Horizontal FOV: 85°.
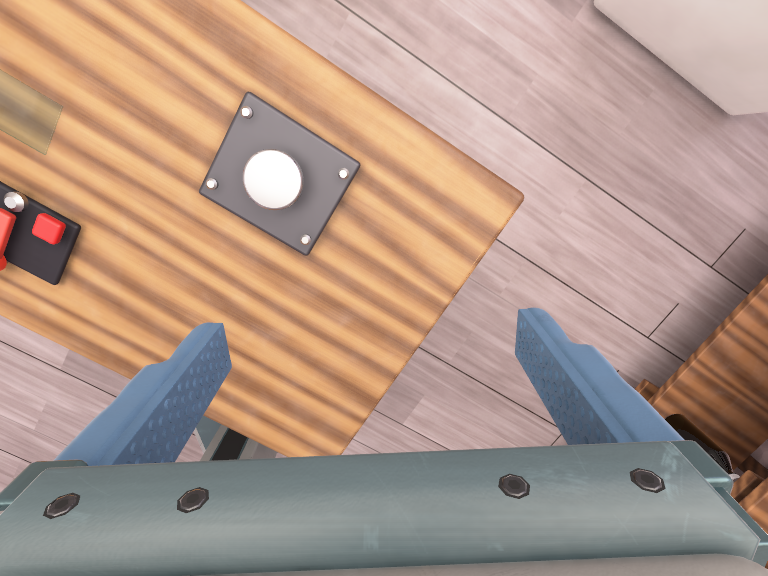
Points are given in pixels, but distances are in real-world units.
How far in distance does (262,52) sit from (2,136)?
386 mm

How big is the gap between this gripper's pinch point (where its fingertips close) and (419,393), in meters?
1.529

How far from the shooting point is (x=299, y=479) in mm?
69

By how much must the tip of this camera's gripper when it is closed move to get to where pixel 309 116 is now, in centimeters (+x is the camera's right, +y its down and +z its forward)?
(-9.8, -25.6, 41.9)

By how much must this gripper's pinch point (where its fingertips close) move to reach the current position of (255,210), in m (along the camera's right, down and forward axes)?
(-0.181, -0.131, 0.447)

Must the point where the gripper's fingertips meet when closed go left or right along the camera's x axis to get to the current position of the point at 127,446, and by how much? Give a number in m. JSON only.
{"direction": "left", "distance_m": 0.055}

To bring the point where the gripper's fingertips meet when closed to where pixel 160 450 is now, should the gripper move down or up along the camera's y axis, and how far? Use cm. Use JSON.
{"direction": "down", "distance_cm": 2.3}

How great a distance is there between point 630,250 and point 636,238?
44 mm

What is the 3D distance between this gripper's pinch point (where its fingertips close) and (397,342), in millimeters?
531

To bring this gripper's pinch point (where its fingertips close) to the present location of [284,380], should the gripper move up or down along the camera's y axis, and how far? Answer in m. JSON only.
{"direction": "down", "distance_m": 0.136}

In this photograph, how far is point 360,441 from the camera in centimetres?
170.3

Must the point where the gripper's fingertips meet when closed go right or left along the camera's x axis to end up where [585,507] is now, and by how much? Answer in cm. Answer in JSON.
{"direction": "right", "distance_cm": 3.4}

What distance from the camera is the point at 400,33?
1254mm

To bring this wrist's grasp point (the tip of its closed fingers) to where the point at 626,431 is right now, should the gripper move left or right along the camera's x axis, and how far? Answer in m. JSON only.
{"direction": "right", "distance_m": 0.059}

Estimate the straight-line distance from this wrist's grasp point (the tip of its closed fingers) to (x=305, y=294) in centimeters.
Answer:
51.4

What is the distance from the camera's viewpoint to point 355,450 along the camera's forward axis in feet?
5.633

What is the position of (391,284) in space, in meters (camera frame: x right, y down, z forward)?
(0.012, -0.005, 0.658)

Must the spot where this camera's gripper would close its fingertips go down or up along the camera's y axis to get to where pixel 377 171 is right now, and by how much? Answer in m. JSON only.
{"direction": "up", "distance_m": 0.186}

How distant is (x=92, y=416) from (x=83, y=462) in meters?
1.970

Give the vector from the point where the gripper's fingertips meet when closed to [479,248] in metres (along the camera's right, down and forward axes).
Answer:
(0.150, -0.079, 0.477)
